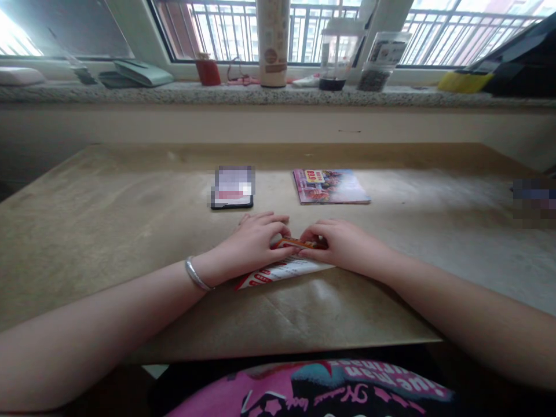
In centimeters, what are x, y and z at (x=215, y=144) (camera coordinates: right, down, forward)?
(-18.3, -25.1, 55.2)

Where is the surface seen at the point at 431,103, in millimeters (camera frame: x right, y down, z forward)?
(373, -338, 446)

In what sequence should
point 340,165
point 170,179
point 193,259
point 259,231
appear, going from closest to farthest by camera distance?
point 193,259
point 259,231
point 170,179
point 340,165

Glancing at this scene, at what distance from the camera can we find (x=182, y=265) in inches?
8.14

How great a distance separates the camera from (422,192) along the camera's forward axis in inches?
15.38

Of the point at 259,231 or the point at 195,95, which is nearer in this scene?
the point at 259,231

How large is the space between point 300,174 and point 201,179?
221mm

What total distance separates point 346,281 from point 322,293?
0.039 meters

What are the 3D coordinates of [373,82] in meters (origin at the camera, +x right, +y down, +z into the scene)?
(0.216, -0.378, 0.417)

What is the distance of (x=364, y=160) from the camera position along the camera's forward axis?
0.489 meters

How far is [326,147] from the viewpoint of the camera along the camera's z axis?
0.553m

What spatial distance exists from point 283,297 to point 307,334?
5.3 centimetres

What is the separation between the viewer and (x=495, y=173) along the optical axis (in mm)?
444

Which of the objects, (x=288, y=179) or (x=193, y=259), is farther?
(x=288, y=179)

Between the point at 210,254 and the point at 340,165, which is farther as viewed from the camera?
the point at 340,165

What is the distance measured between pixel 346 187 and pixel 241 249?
28.7 cm

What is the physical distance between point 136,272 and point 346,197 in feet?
1.252

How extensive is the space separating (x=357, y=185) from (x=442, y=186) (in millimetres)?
189

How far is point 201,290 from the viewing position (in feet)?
0.648

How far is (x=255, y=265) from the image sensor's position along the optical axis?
22.9cm

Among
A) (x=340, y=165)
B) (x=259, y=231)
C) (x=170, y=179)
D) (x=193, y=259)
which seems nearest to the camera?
(x=193, y=259)

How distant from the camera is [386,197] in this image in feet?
1.240

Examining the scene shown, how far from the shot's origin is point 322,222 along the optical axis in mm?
281
